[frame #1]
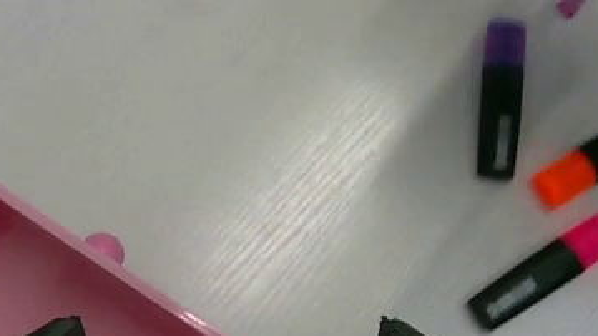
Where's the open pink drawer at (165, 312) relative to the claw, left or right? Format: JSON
{"result": "left"}

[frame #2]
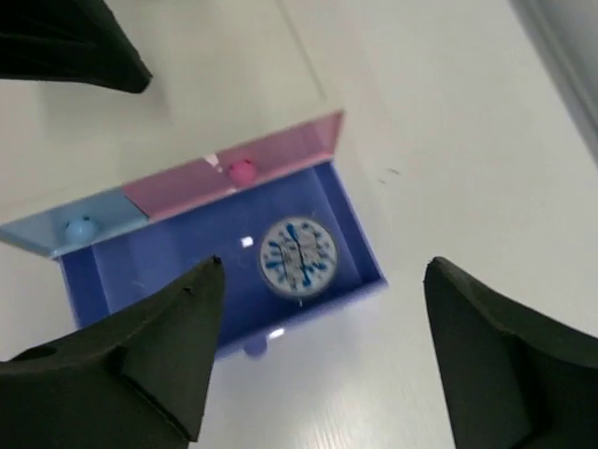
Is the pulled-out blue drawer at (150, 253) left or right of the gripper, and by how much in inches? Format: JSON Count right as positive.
{"right_in": -6.4}

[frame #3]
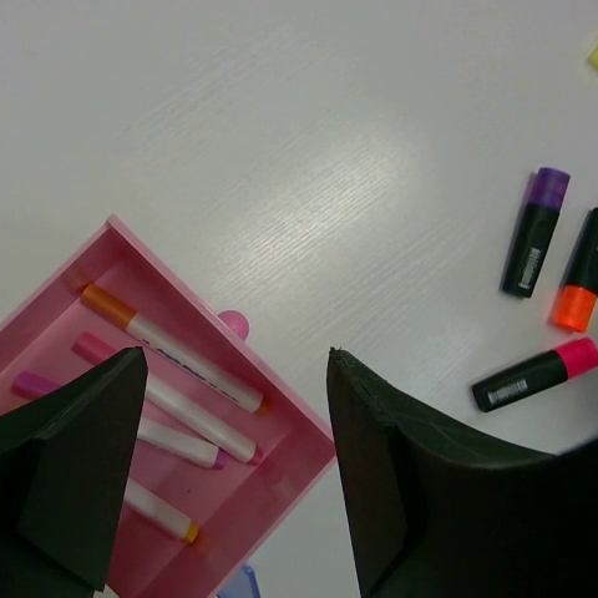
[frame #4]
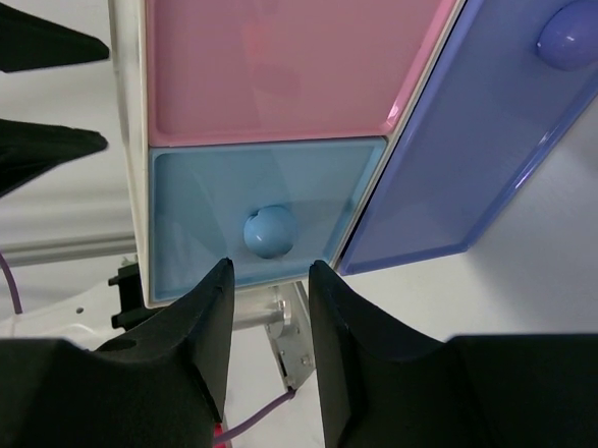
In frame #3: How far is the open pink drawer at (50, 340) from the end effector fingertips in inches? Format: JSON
{"result_in": 6.2}

